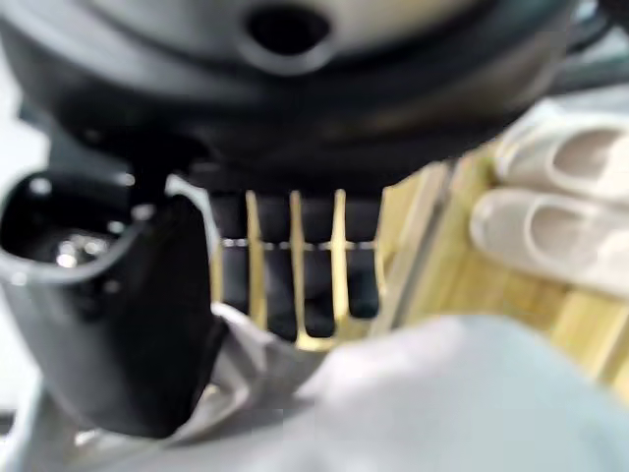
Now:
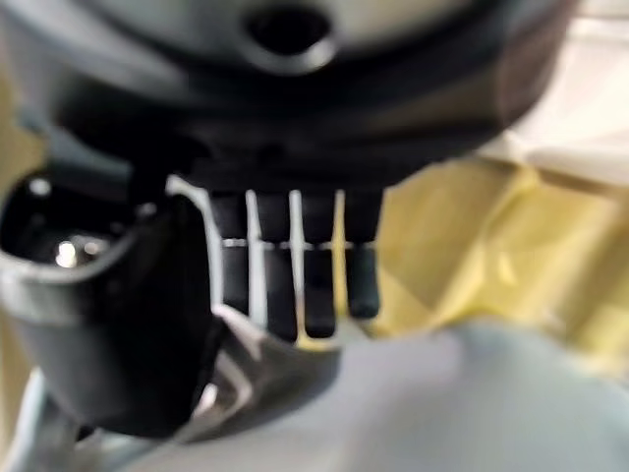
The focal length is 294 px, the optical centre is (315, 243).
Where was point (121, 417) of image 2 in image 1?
on the gripper
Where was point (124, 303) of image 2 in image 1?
on the gripper
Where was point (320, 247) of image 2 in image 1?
moved
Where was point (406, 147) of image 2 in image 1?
on the gripper
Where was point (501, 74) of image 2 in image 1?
on the gripper
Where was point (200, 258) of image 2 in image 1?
on the gripper
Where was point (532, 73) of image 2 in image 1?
on the gripper
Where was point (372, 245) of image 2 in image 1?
on the gripper
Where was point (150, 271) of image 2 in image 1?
on the gripper
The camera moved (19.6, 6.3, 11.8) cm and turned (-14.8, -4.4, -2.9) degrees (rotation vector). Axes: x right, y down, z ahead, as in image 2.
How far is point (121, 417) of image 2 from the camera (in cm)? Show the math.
Same point in image 1: it moves with the camera, so can't triangulate
Estimated depth ≈ 7.2 cm
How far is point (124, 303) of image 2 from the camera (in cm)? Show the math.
Same point in image 1: it moves with the camera, so can't triangulate
Estimated depth ≈ 5.8 cm
